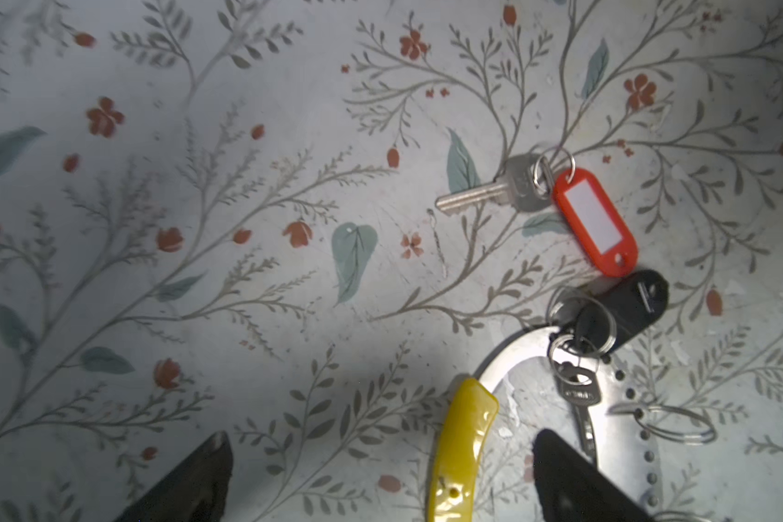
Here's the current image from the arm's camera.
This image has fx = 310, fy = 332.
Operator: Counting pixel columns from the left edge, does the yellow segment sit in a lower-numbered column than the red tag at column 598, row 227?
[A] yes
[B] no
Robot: A
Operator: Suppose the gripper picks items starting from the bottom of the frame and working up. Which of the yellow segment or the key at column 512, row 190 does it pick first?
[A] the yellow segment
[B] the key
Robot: A
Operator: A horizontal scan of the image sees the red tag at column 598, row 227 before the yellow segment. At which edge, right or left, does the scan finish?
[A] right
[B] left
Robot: B
